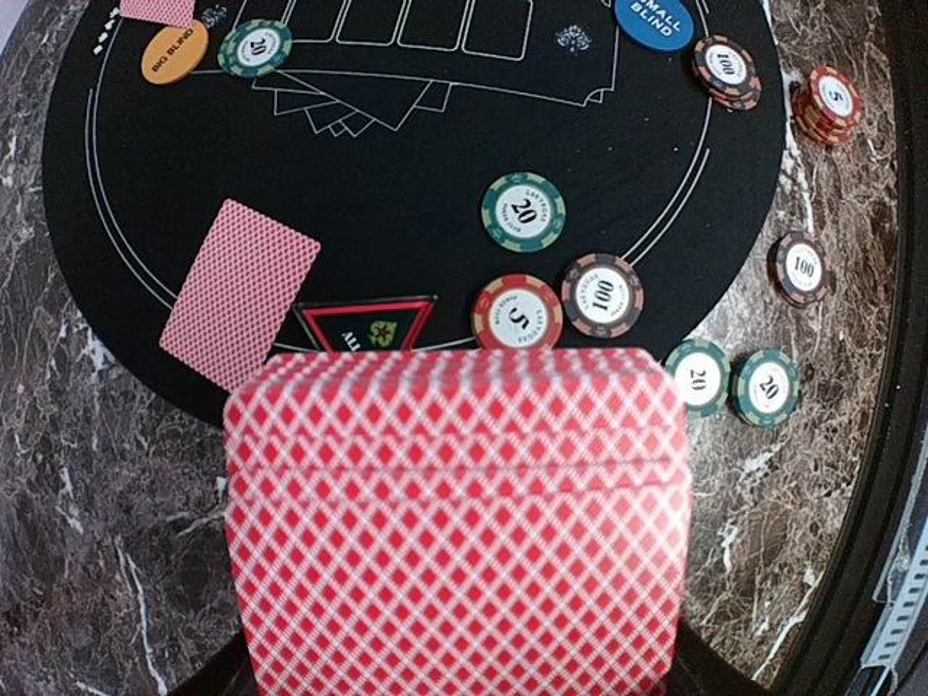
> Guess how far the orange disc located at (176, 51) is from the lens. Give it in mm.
236 mm.
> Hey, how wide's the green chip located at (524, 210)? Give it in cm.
4.0 cm.
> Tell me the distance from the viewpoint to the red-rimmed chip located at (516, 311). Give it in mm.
220 mm.
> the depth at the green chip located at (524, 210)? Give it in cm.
22.7 cm.
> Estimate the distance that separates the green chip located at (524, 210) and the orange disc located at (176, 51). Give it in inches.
9.3 in.
